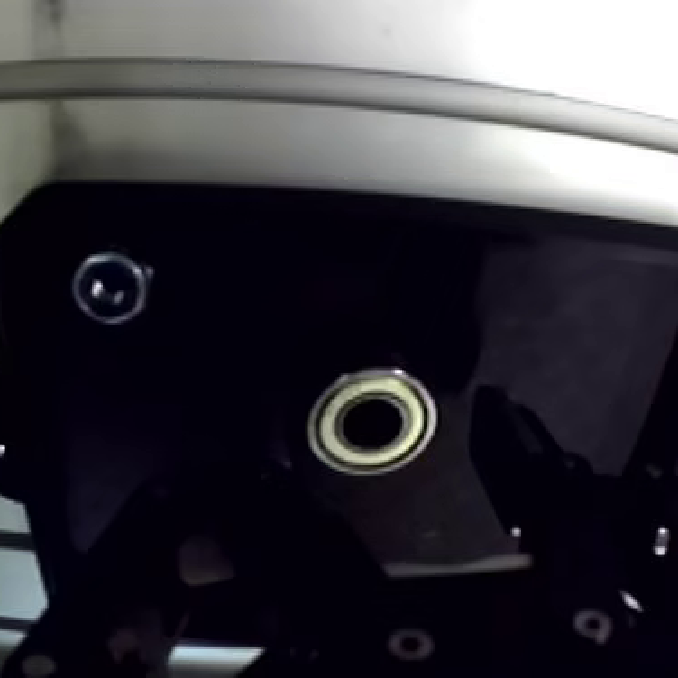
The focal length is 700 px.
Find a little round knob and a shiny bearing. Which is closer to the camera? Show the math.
Little round knob: pixel (110, 285), depth: about 15.8 cm
Shiny bearing: pixel (374, 422), depth: about 18.1 cm
Comparison: 15.8 < 18.1
Answer: little round knob
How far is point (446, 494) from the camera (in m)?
0.200
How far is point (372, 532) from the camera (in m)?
0.206
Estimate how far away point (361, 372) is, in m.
0.174
